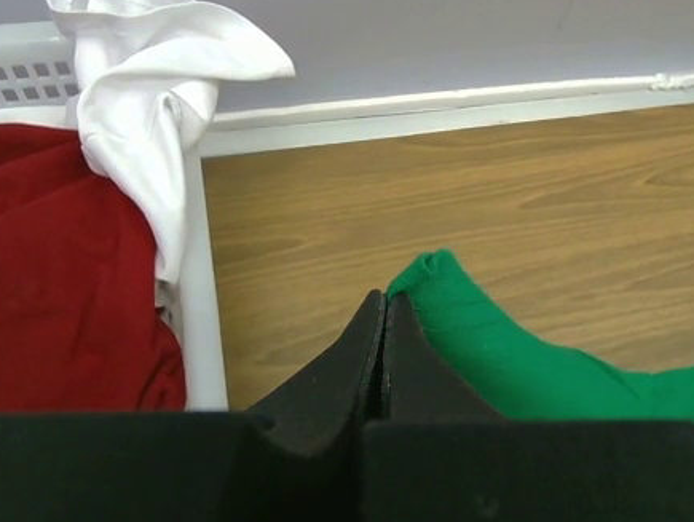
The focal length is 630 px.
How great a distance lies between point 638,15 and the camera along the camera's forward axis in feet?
1.359

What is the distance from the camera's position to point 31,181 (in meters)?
0.285

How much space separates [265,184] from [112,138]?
15.0cm

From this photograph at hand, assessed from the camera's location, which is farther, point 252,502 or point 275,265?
point 275,265

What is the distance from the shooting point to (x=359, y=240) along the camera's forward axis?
1.315 feet

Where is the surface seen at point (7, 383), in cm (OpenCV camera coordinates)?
(-13.1, 4.7, 25.8)

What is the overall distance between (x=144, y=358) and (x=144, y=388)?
12 mm

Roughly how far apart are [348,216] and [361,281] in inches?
1.86

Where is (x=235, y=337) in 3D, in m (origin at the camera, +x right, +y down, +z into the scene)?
(-0.063, 0.044, 0.371)

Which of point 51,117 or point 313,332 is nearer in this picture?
point 51,117

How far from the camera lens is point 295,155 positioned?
1.410 feet

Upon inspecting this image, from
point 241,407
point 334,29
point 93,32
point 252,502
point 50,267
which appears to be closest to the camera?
point 252,502

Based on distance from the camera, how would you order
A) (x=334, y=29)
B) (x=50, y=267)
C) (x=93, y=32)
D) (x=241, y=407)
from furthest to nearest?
(x=334, y=29)
(x=241, y=407)
(x=93, y=32)
(x=50, y=267)

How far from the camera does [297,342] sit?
0.370 metres

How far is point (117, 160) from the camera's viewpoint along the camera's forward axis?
27.1cm

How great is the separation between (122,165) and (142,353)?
78mm

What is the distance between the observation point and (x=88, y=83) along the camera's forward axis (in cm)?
28.3

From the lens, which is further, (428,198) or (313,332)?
(428,198)

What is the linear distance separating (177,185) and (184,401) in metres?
0.089

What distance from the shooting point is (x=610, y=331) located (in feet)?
1.229

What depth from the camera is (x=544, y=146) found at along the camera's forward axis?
438 mm

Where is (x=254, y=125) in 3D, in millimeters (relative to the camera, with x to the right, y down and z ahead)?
(-64, -95, 441)

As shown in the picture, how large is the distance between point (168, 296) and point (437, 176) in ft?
0.705
